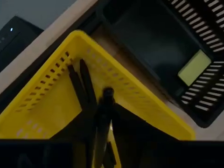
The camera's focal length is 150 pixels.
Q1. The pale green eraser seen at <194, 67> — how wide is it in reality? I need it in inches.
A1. 0.9 in.

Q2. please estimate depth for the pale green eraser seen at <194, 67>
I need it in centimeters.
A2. 18.9 cm.

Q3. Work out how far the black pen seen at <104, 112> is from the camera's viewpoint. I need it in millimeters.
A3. 96 mm.

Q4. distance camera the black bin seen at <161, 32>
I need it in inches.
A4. 7.5 in.

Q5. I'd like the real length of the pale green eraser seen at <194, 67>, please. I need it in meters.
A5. 0.046 m.

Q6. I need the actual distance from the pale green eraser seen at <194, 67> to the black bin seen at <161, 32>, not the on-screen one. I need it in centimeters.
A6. 6.1 cm.

